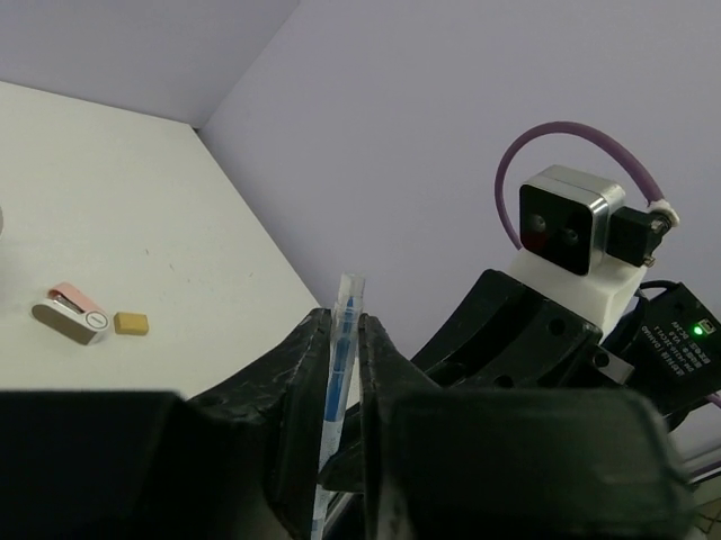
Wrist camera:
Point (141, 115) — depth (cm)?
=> 78.3 cm.
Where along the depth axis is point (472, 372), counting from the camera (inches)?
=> 8.1 in.
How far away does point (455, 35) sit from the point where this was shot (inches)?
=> 27.9 in.
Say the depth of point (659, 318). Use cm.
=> 23.6 cm.
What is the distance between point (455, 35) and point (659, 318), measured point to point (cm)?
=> 62.7 cm.
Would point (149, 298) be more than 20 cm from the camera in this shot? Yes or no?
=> Yes.
